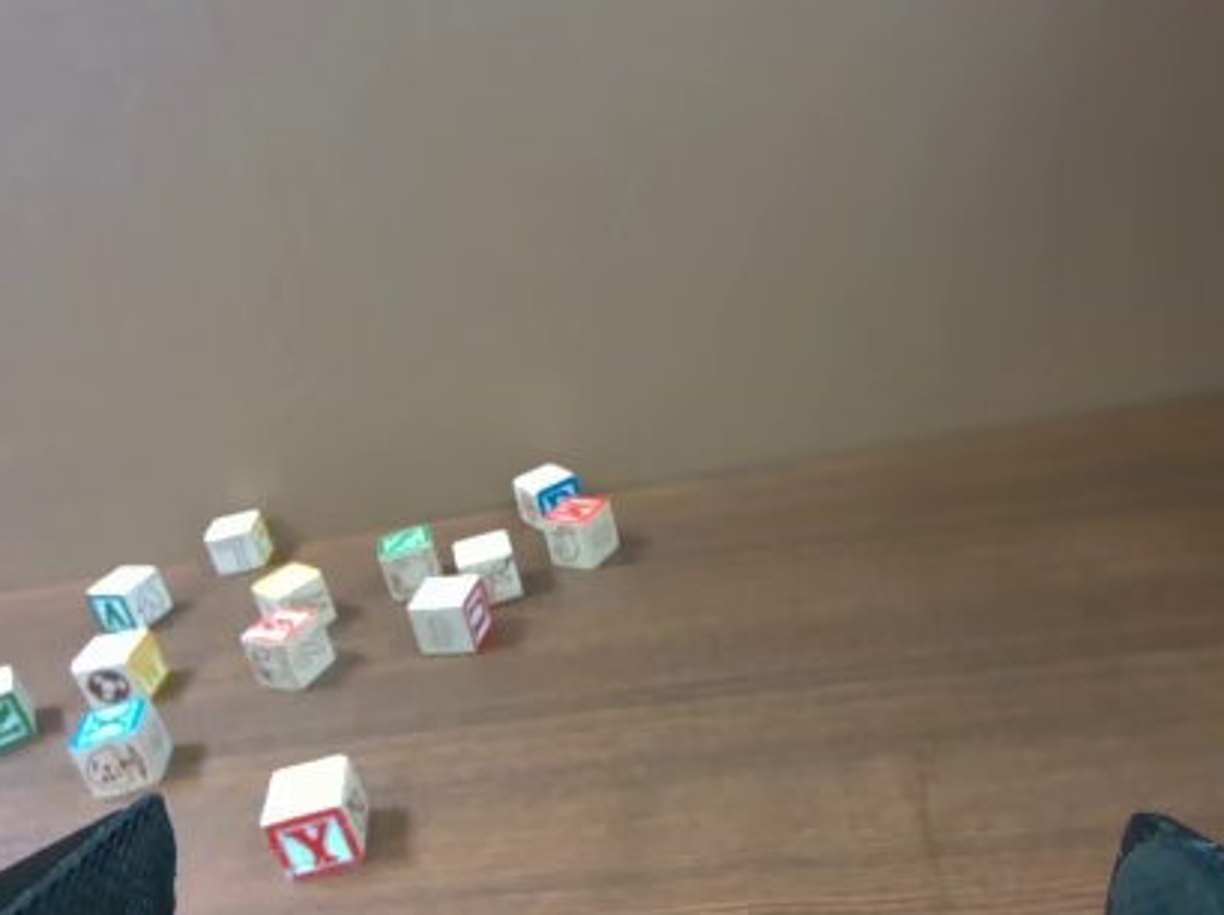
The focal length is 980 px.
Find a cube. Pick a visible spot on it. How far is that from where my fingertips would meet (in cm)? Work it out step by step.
Where the fingertips would meet: at (640, 860), depth ≈ 9.5 cm
Cube: at (315, 799), depth ≈ 36.7 cm
Ahead = object depth − fingertip depth = 36.7 − 9.5 = 27.2 cm
Right of the fingertips ≈ -12.4 cm
Down from the fingertips ≈ 7.7 cm
Total distance = √(ahead² + right² + down²) = √(27.2² + (-12.4)² + 7.7²) = 30.9 cm
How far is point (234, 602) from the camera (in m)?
0.599
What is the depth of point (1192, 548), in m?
0.456
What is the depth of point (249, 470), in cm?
64.6
